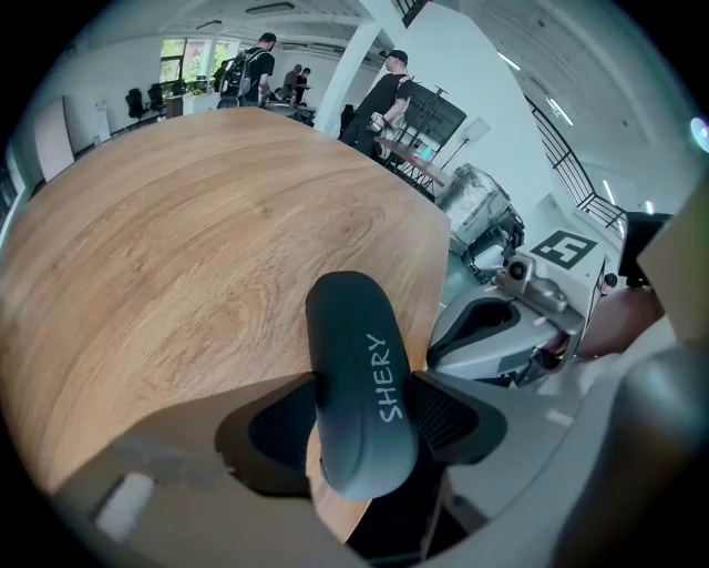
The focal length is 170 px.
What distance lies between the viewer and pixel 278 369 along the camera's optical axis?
112 millimetres

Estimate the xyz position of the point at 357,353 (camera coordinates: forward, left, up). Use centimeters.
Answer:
(8.3, 0.1, -3.3)

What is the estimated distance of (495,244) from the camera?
5.829ft

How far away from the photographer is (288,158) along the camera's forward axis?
25.7 cm

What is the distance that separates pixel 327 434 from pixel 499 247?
253.5 cm

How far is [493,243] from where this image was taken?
1.807 meters

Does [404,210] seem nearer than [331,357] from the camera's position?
No

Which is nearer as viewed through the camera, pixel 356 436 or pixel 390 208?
pixel 356 436

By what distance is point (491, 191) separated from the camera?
1.408 metres

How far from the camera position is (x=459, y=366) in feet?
0.316

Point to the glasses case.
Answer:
[357,367]

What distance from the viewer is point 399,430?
6.8 centimetres

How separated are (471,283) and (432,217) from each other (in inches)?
73.68

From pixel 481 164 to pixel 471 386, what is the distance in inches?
138.00

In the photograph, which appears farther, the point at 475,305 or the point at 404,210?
the point at 404,210

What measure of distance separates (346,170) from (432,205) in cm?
27.9

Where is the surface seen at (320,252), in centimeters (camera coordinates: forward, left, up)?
(18.5, 4.4, 4.2)

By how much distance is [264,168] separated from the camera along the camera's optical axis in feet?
0.705
